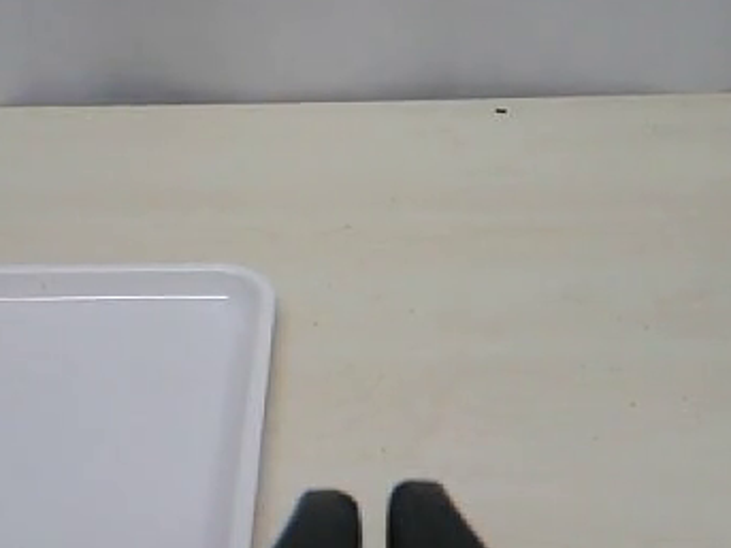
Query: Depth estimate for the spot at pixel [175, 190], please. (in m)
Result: 0.595
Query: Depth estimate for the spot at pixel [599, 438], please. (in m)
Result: 0.421
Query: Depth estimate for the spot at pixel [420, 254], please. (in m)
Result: 0.540
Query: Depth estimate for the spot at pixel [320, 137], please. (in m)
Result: 0.656
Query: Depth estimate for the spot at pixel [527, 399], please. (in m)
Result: 0.441
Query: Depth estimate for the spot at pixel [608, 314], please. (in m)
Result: 0.495
